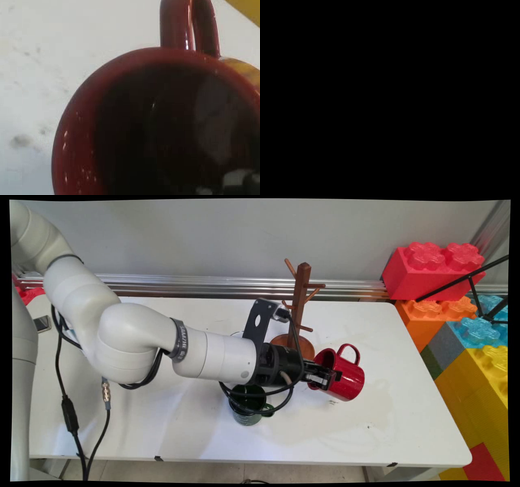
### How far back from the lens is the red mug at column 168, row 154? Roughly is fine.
approximately 242 millimetres

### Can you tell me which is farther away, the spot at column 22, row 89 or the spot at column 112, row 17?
the spot at column 112, row 17

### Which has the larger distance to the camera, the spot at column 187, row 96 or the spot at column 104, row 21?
the spot at column 104, row 21

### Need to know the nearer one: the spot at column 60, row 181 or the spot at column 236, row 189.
the spot at column 236, row 189

